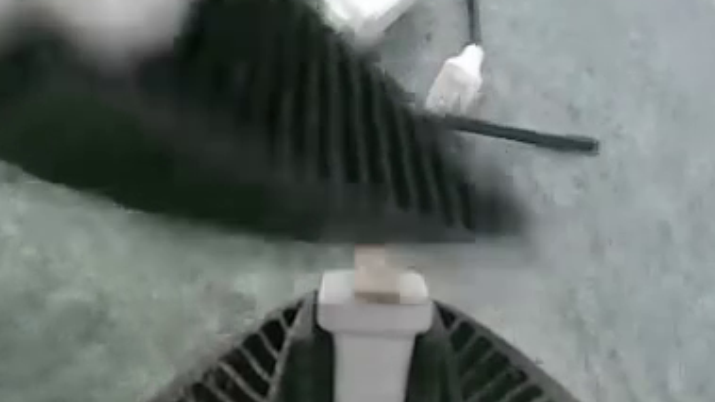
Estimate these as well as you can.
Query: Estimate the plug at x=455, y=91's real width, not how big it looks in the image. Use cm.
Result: The real width of the plug at x=455, y=91 is roughly 1.6 cm.
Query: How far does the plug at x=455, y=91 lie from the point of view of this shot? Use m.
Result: The estimated depth of the plug at x=455, y=91 from the camera is 0.298 m.
